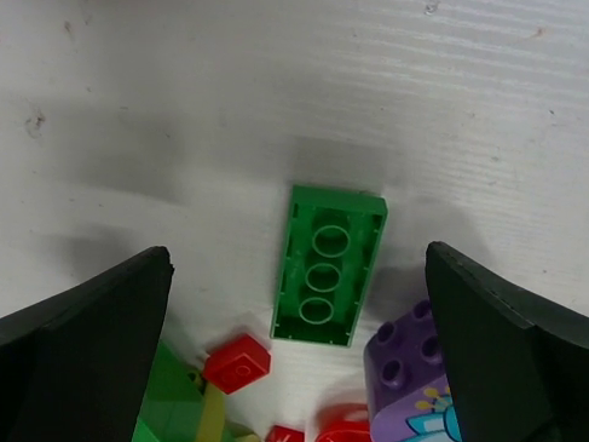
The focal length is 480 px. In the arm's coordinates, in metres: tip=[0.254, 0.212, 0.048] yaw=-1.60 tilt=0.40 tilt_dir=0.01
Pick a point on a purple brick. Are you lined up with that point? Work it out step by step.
Purple brick: pixel (413, 415)
Going straight down, the gripper lands at: (299, 226)
Offset right in the image ≈ 0.038 m
Offset up in the image ≈ -0.052 m
Image right, in the arm's axes = (cos(yaw), sin(yaw)) = (cos(-1.60), sin(-1.60)) = (-0.029, -1.000)
Image up, in the arm's axes = (-sin(yaw), cos(yaw)) = (1.000, -0.029)
Move = offset right × image right + offset up × image up = 0.038 × (-0.029, -1.000) + (-0.052) × (1.000, -0.029) = (-0.053, -0.036) m
New position = tip + move = (0.254, 0.212) + (-0.053, -0.036) = (0.201, 0.176) m
Distance to move = √((-0.053)² + (-0.036)²) = 0.064 m
Lined up (within 0.02 m)? 0.064 ≥ 0.02, so no
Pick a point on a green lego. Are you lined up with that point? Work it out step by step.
Green lego: pixel (334, 225)
Going straight down, the gripper lands at: (299, 226)
Offset right in the image ≈ 0.012 m
Offset up in the image ≈ 0.002 m
Image right, in the arm's axes = (cos(yaw), sin(yaw)) = (cos(-1.60), sin(-1.60)) = (-0.029, -1.000)
Image up, in the arm's axes = (-sin(yaw), cos(yaw)) = (1.000, -0.029)
Move = offset right × image right + offset up × image up = 0.012 × (-0.029, -1.000) + 0.002 × (1.000, -0.029) = (0.002, -0.012) m
New position = tip + move = (0.254, 0.212) + (0.002, -0.012) = (0.256, 0.200) m
Distance to move = √(0.002² + (-0.012)²) = 0.012 m
Lined up (within 0.02 m)? 0.012 < 0.02, so yes
